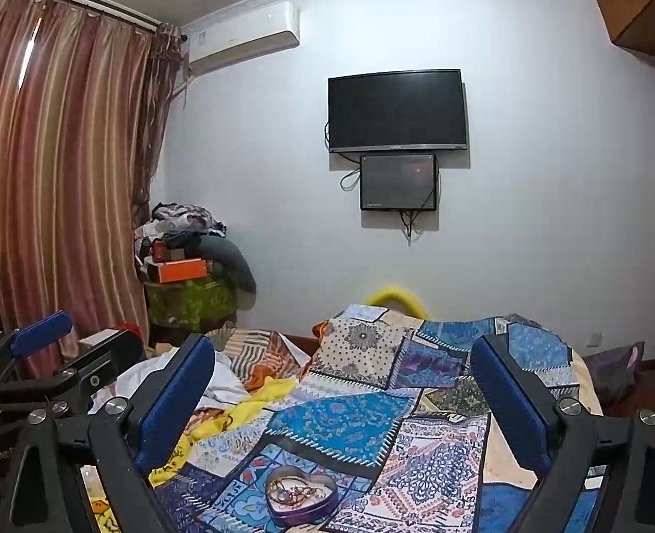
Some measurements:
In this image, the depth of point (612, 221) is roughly 1.22 m.
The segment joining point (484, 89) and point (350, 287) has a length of 1.34 m.
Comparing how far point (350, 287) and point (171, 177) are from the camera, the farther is point (171, 177).
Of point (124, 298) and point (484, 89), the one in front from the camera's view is point (484, 89).
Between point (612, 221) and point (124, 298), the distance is 2.86 m.
